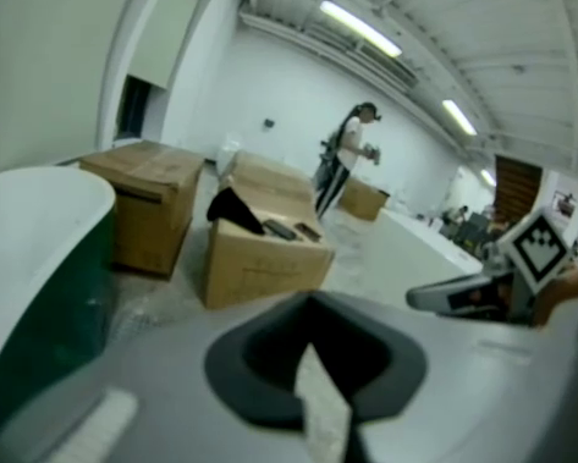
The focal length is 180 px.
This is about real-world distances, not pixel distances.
Prompt: Checking: how far is the spot at x=209, y=109 from the spot at x=409, y=104? Tell me briefly.
Response: ~3.79 metres

Prompt: Which is farther away in this picture, the spot at x=276, y=120 or the spot at x=303, y=188? Answer in a sentence.
Response: The spot at x=276, y=120 is more distant.

Prompt: From the camera's viewpoint, is the spot at x=339, y=114 closer in than the spot at x=225, y=49?
Response: no

Prompt: Range to the spot at x=409, y=104? Tell me briefly.
Response: Roughly 2.64 metres.

